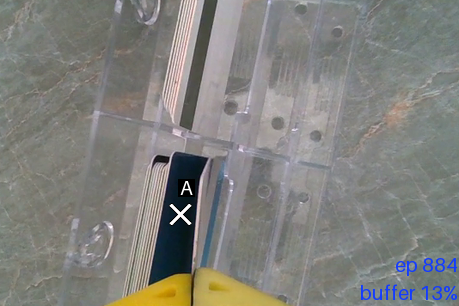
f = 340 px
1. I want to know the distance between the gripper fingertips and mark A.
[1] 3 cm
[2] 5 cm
1
